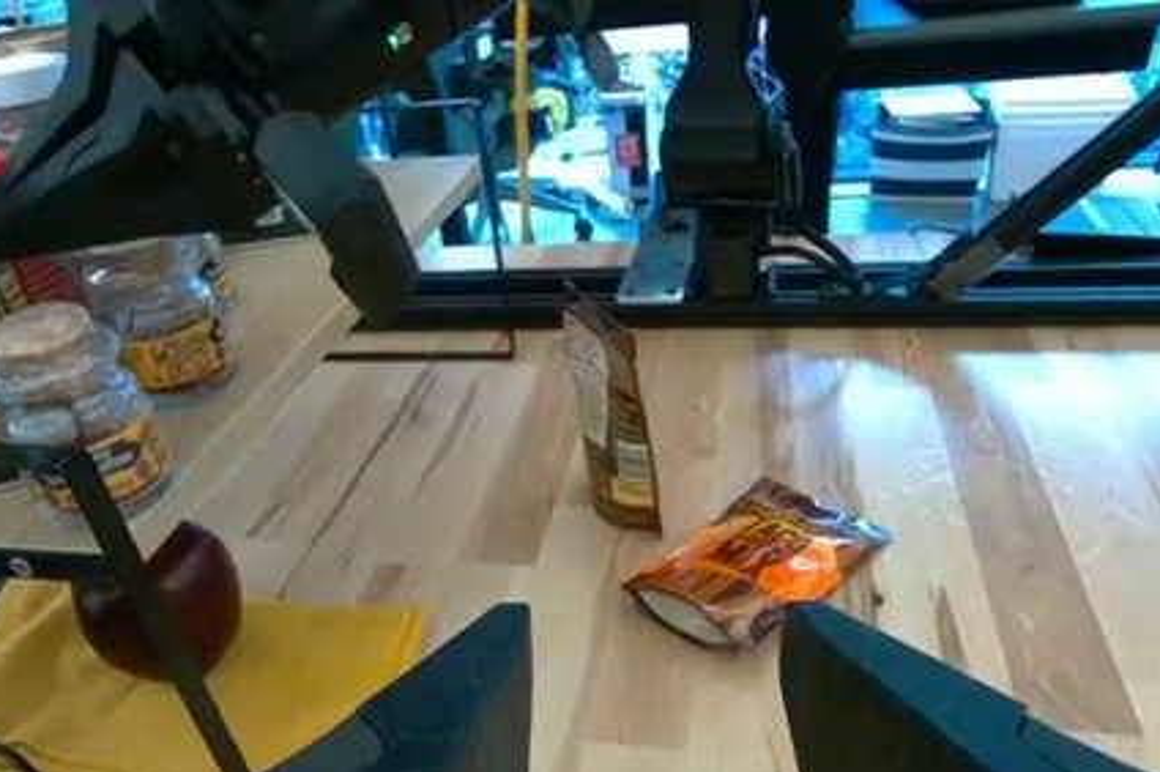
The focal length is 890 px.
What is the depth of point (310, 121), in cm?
23.2
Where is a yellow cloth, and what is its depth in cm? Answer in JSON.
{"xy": [99, 724], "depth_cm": 39.3}
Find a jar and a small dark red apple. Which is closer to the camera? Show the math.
Jar: pixel (56, 381), depth ≈ 25.4 cm
Small dark red apple: pixel (190, 565), depth ≈ 38.7 cm
Compare the depths: 25.4 < 38.7
Closer: jar
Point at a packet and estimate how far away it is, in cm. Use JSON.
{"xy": [786, 546], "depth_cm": 44.3}
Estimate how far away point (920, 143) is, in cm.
321.7
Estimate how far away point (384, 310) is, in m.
0.256
